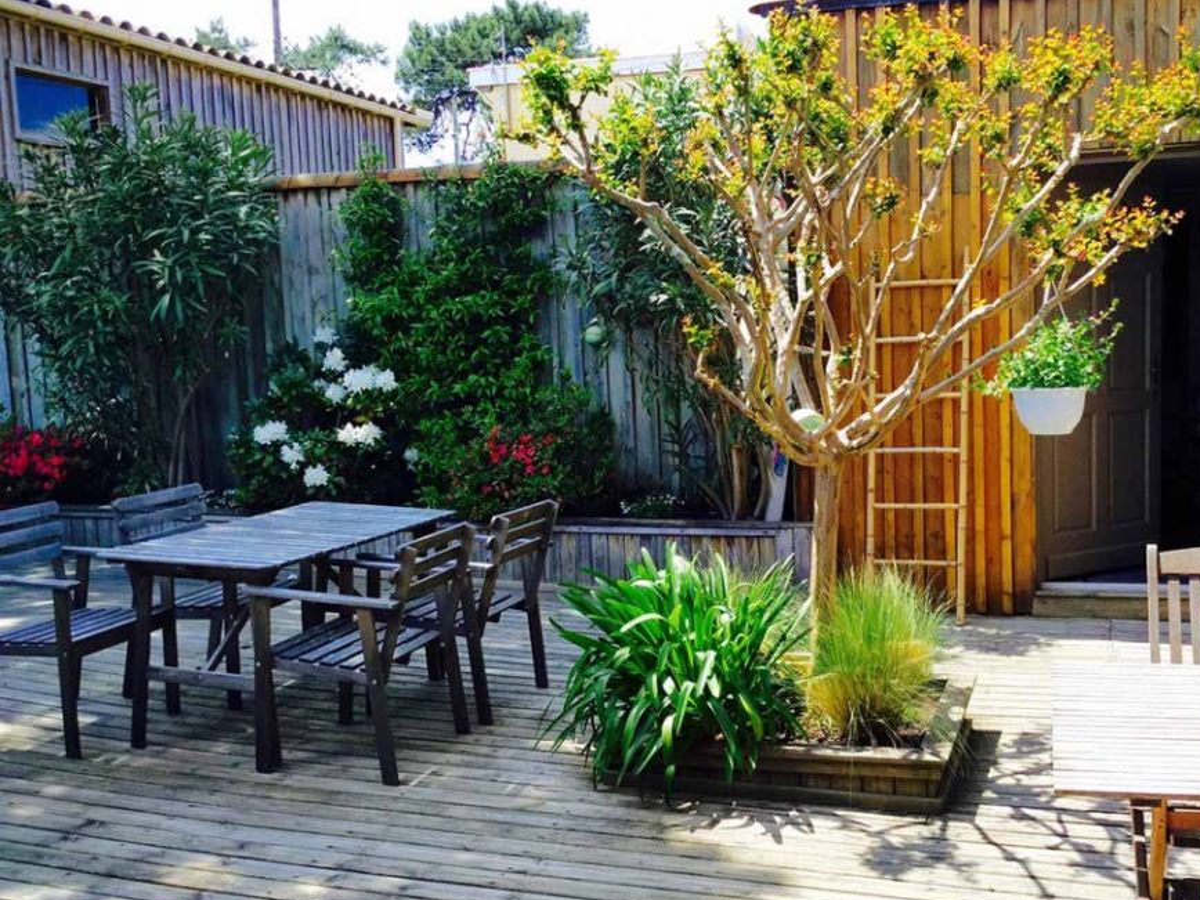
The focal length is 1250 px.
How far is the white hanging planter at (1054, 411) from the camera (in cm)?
539.5
